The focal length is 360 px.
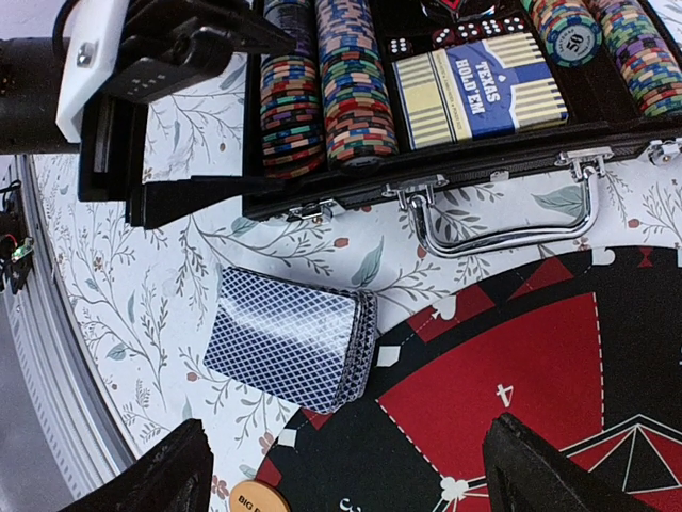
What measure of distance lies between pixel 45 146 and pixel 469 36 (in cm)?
24.1

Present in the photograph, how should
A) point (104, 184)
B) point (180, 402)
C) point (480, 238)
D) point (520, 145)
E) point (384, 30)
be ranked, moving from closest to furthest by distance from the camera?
point (104, 184) < point (520, 145) < point (480, 238) < point (384, 30) < point (180, 402)

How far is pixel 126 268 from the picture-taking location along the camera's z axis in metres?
0.286

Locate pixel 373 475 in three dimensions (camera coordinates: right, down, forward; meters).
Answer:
(0.018, 0.128, 0.184)

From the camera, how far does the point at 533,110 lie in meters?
0.164

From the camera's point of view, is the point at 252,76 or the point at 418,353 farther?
the point at 252,76

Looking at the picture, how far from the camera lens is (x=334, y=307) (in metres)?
0.180

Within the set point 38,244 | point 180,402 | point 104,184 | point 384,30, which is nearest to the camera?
point 104,184

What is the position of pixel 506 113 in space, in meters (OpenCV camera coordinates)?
(0.087, -0.074, 0.170)

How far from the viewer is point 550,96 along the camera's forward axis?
16.1cm

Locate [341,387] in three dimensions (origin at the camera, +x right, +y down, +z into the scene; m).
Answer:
(0.000, 0.068, 0.176)

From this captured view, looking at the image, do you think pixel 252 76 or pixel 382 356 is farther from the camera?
pixel 252 76

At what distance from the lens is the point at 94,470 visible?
26.6cm

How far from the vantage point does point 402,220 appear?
0.209 metres

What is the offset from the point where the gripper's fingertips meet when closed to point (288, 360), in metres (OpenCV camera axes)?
(-0.030, 0.004, 0.092)

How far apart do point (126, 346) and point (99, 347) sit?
4.6 centimetres

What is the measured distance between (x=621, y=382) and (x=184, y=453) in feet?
0.669

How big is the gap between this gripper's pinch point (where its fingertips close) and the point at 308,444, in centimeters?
12.6

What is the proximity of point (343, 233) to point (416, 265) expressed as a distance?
49 millimetres

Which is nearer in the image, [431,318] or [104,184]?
[104,184]

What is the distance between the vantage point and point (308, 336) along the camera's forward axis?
0.185 metres

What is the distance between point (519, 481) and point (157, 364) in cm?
26.6

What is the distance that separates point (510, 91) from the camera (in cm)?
17.1

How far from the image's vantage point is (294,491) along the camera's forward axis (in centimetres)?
19.7

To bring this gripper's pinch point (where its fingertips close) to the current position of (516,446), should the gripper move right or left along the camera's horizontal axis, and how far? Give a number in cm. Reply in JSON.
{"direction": "right", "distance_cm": 4.2}

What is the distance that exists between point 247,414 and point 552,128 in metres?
0.246

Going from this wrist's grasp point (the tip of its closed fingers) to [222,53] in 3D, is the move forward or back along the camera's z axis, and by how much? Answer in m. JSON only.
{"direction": "back", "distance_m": 0.020}
